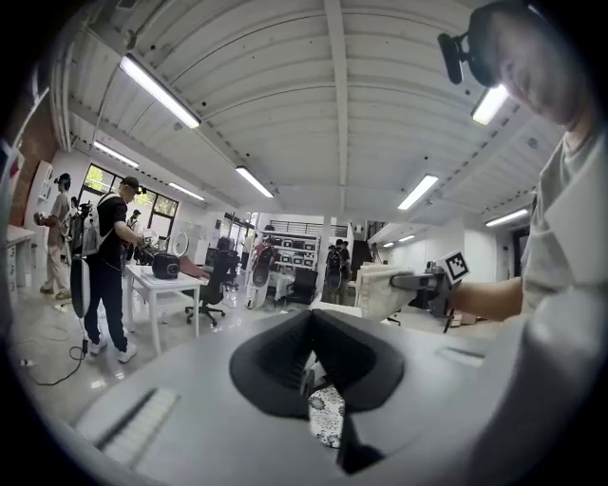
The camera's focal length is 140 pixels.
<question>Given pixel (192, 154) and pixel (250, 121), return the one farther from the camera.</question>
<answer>pixel (192, 154)</answer>
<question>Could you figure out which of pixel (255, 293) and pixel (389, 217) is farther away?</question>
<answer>pixel (389, 217)</answer>
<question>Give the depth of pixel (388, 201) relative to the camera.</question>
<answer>10.7 feet</answer>
